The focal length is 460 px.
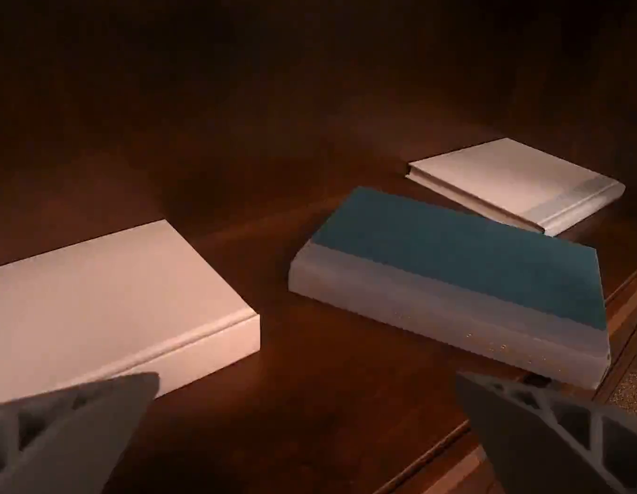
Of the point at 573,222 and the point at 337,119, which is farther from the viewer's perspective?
the point at 573,222

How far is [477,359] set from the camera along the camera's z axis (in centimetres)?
33.2

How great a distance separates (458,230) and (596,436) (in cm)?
36.7

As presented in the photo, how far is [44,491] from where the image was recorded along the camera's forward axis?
0.067m

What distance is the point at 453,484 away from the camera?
0.861 feet

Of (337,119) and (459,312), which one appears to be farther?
(337,119)

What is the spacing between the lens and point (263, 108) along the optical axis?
0.417m

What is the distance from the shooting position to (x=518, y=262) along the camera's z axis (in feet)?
1.268

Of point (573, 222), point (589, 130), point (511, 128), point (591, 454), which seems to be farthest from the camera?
point (511, 128)

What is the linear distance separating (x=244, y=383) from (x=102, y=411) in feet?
0.711

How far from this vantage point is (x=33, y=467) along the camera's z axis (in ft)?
0.212

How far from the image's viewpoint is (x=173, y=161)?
0.385 m

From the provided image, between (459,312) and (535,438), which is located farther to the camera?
(459,312)

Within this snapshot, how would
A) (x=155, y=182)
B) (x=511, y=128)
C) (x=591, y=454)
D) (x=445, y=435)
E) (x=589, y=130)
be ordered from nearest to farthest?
1. (x=591, y=454)
2. (x=445, y=435)
3. (x=155, y=182)
4. (x=589, y=130)
5. (x=511, y=128)

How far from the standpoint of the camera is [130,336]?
27.6 cm

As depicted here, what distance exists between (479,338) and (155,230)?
0.276 meters

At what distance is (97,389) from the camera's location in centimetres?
8.8

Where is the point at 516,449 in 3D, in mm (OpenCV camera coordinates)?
(38, 39, 84)

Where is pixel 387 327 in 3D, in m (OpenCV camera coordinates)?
(0.054, 0.062, 0.353)

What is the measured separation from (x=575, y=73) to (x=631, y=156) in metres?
0.138

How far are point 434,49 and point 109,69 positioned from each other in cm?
36.8

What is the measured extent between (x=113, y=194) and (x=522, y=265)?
13.66 inches

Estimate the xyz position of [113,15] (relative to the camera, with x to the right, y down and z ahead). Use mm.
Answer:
(-143, -163, 301)
